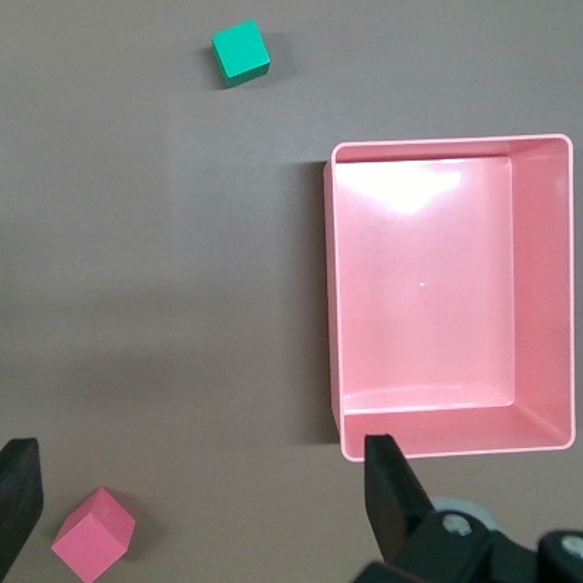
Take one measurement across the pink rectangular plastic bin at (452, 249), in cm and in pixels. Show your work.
Actual size ≈ 25.4 cm
Opposite edges: (330, 301), (571, 293)
Size in pixels = sqrt((571 - 330)^2 + (301 - 293)^2) = 241 px
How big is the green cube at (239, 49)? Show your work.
Actual size ≈ 5.4 cm
Opposite edges: (232, 29), (250, 78)
Size in pixels = sqrt((250 - 232)^2 + (78 - 29)^2) = 52 px
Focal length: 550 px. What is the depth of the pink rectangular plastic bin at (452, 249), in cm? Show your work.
Distance = focal length * actual size / size in pixels = 550 * 25.4 / 241 = 58.0 cm
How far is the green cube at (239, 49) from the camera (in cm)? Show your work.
Distance = focal length * actual size / size in pixels = 550 * 5.4 / 52 = 57.1 cm
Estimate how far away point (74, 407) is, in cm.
64.6
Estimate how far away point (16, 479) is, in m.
0.132
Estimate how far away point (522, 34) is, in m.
0.626
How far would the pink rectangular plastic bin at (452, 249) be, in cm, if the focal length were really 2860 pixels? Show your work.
Distance = focal length * actual size / size in pixels = 2860 * 25.4 / 241 = 301.4 cm
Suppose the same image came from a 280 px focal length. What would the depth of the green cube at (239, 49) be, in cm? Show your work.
Distance = focal length * actual size / size in pixels = 280 * 5.4 / 52 = 29.1 cm
